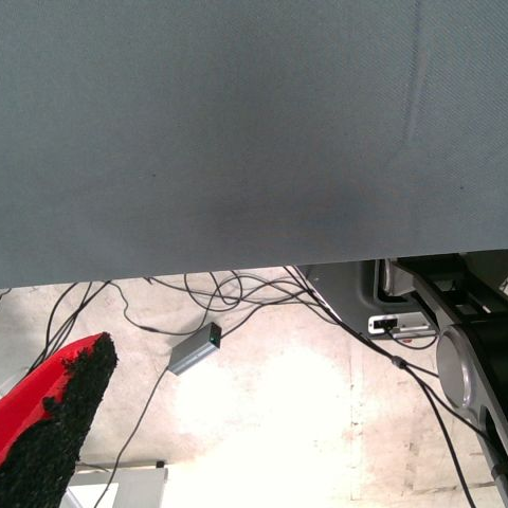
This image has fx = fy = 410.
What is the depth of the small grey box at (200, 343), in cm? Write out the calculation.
Real span ~ 22.9 cm
Edge pixels: (168, 366), (220, 331)
Span in pixels = sqrt((220 - 168)**2 + (366 - 331)**2) = 63 px
Distance from the camera = focal length * real span / span in pixels = 410 * 22.9 / 63 = 149.0 cm
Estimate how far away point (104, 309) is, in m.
1.39
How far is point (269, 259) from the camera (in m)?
0.24
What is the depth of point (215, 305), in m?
1.38
